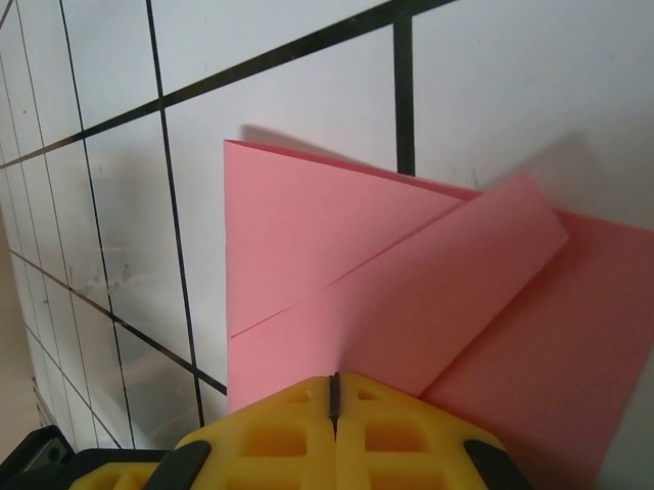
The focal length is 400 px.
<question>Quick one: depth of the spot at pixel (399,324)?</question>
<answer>~0.077 metres.</answer>
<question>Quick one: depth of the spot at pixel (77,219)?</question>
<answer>~0.248 metres.</answer>
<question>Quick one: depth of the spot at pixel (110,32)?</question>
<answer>~0.160 metres.</answer>
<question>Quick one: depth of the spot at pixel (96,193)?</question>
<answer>~0.210 metres.</answer>
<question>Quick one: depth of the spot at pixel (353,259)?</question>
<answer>~0.083 metres.</answer>
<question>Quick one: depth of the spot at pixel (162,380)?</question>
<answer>~0.186 metres.</answer>
